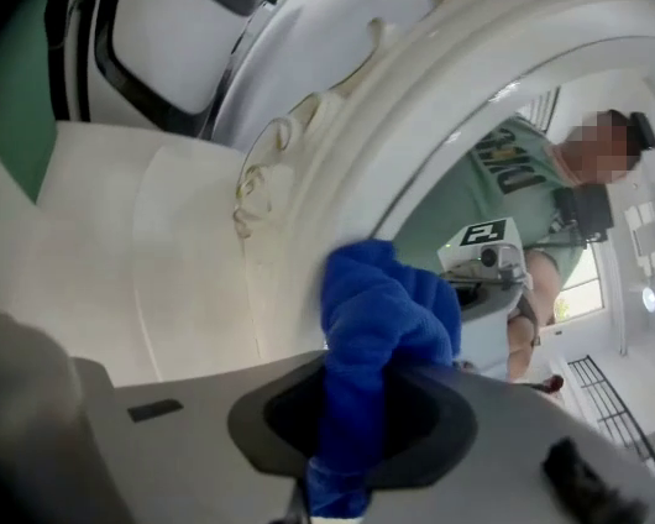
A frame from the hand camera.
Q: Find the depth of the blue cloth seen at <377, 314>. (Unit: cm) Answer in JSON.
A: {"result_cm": 8.0}
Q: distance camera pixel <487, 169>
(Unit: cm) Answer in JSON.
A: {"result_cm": 35.6}
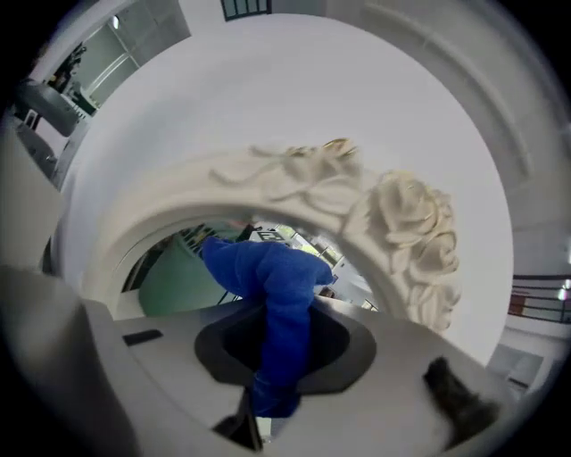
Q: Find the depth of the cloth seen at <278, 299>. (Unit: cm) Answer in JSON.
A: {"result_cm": 7.9}
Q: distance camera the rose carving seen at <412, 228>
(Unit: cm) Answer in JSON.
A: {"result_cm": 7.2}
